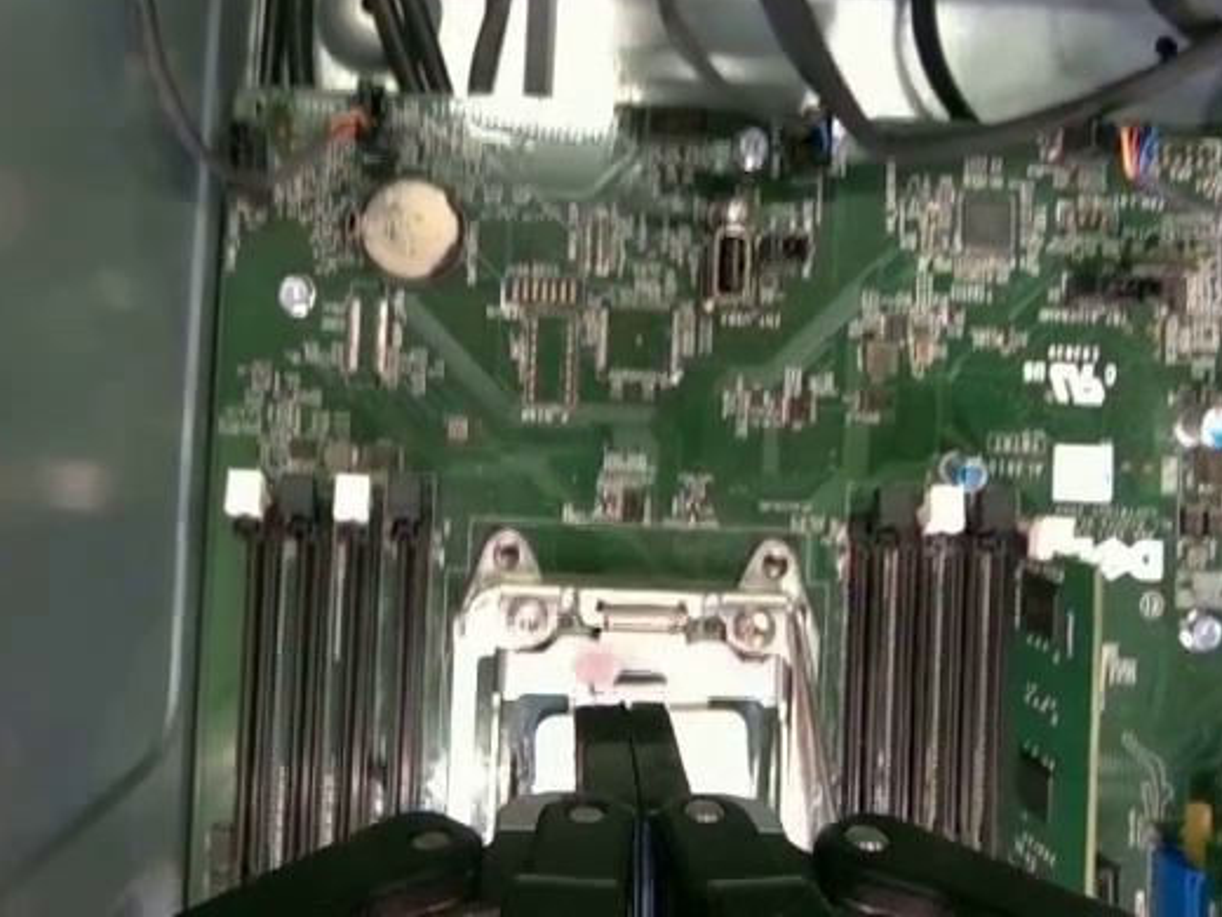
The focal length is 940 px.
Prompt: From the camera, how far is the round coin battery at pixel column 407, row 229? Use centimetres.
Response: Approximately 19.0 centimetres

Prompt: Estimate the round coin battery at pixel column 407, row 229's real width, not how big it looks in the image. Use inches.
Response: Approximately 0.8 inches

